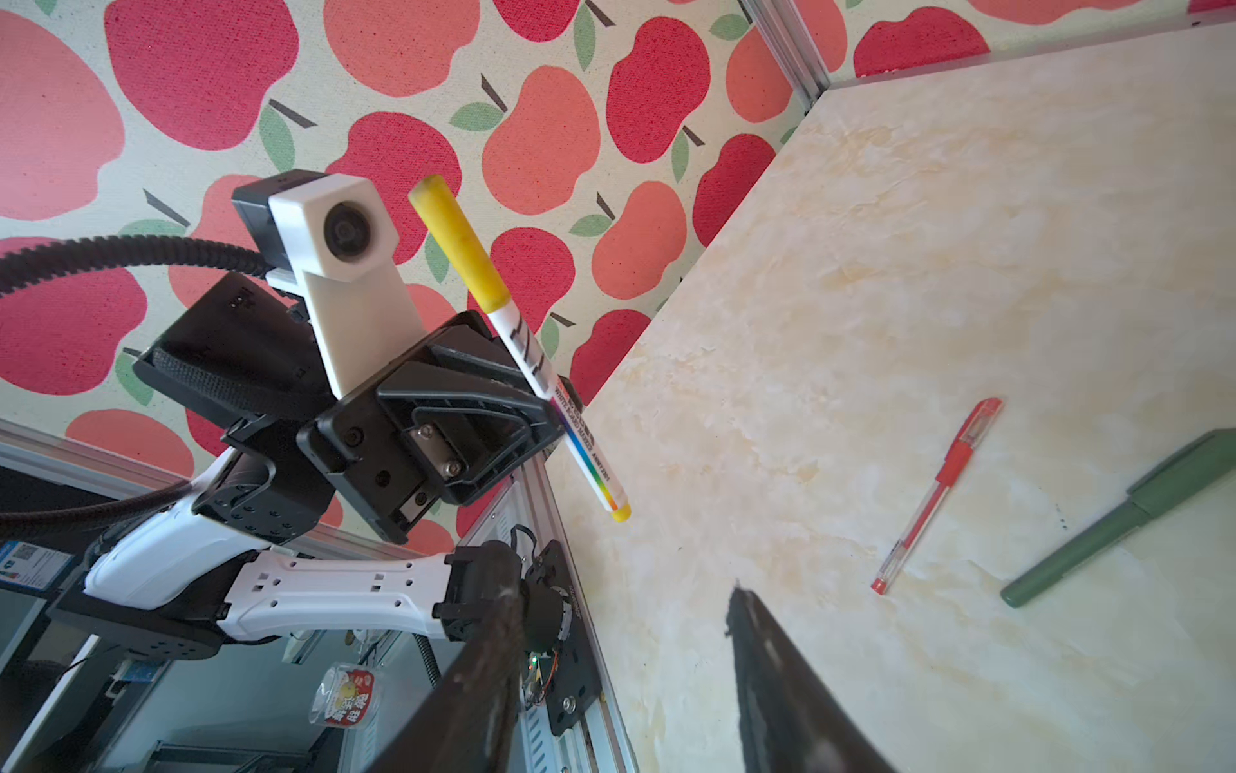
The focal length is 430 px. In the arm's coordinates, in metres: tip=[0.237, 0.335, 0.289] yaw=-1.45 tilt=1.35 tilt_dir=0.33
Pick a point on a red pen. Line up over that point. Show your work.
Red pen: pixel (985, 411)
Where the gripper would land: (972, 765)
Error right in the picture: about 0.099 m
Error up in the picture: about 0.172 m
Picture right, in the arm's axes = (cos(yaw), sin(yaw)) = (cos(-1.45), sin(-1.45)) = (0.121, -0.993)
Picture up, in the arm's axes = (-sin(yaw), cos(yaw)) = (0.993, 0.121)
Move = error right * picture right + error up * picture up = 0.099 * (0.121, -0.993) + 0.172 * (0.993, 0.121) = (0.183, -0.077) m
New position = tip + move = (0.237, 0.335) + (0.183, -0.077) = (0.420, 0.258) m
Distance to move = sqrt(0.183^2 + (-0.077)^2) = 0.199 m
Lined up to begin with (within 0.02 m)? 0.199 >= 0.02, so no
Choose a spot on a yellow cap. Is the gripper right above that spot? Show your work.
Yellow cap: pixel (431, 197)
Where the gripper would land: (972, 765)
Error right in the picture: about -0.002 m
Error up in the picture: about 0.079 m
Picture right, in the arm's axes = (cos(yaw), sin(yaw)) = (cos(-1.45), sin(-1.45)) = (0.121, -0.993)
Picture up, in the arm's axes = (-sin(yaw), cos(yaw)) = (0.993, 0.121)
Move = error right * picture right + error up * picture up = -0.002 * (0.121, -0.993) + 0.079 * (0.993, 0.121) = (0.078, 0.012) m
New position = tip + move = (0.237, 0.335) + (0.078, 0.012) = (0.315, 0.347) m
Distance to move = sqrt(0.078^2 + 0.012^2) = 0.079 m
Lined up (within 0.02 m)? 0.079 >= 0.02, so no
